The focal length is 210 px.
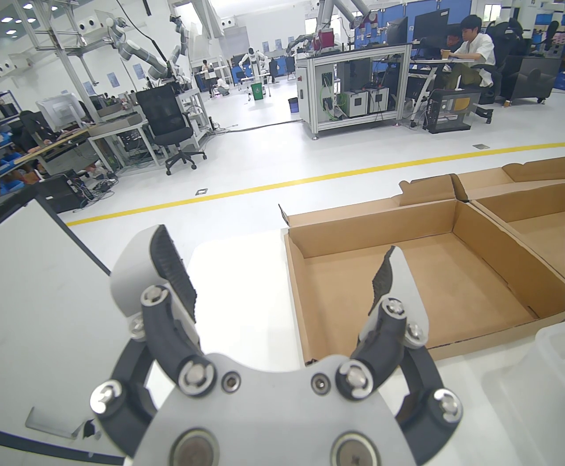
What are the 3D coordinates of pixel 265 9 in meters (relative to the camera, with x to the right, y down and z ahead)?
(-0.226, -5.064, 4.370)

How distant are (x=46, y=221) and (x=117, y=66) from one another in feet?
16.497

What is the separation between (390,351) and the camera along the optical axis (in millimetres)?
68

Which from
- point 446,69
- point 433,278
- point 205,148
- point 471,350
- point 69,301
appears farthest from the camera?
point 205,148

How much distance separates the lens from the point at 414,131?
2.576 metres

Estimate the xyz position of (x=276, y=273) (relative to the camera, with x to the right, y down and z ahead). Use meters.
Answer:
(0.002, 0.071, 0.405)

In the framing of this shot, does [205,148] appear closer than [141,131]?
No

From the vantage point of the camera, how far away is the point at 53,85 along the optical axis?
334.8cm

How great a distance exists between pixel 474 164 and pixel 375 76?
2.282 m

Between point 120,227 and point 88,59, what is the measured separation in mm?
3769

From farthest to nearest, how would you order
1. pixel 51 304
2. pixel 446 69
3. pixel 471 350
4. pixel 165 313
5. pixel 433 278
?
pixel 446 69 → pixel 51 304 → pixel 433 278 → pixel 471 350 → pixel 165 313

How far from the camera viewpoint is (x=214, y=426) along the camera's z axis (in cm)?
5.0

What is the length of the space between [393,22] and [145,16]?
4542 mm

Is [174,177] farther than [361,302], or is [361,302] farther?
[174,177]

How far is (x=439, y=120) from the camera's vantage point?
8.060 feet

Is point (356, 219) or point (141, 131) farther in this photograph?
point (141, 131)

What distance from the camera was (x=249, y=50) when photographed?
4.974 meters

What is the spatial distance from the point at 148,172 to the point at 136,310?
3680 millimetres

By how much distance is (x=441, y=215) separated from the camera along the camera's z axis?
0.374 meters

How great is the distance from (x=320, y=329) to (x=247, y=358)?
0.111 m

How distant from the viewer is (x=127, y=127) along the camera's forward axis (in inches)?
112.03

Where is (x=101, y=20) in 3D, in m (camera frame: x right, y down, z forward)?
(-2.639, -3.268, 2.778)

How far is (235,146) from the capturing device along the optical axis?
3299 millimetres
